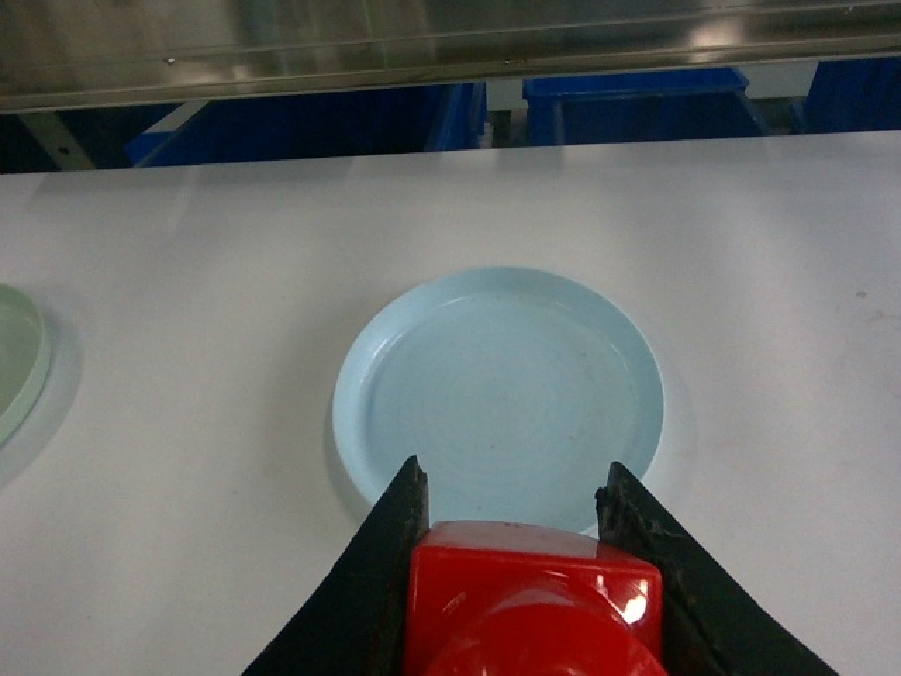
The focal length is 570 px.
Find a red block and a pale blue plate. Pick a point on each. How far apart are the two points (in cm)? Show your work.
Red block: at (534, 599), depth ≈ 6.5 cm
Pale blue plate: at (500, 387), depth ≈ 32.8 cm
Difference in the image plane ≈ 1.7 cm
Depth difference = 32.8 − 6.5 = 26.3 cm
Total distance = √(difference in the image plane² + depth difference²) = √(1.7² + 26.3²) = 26.4 cm
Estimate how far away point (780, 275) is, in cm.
36.3
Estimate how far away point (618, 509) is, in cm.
8.7
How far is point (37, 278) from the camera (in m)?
0.437
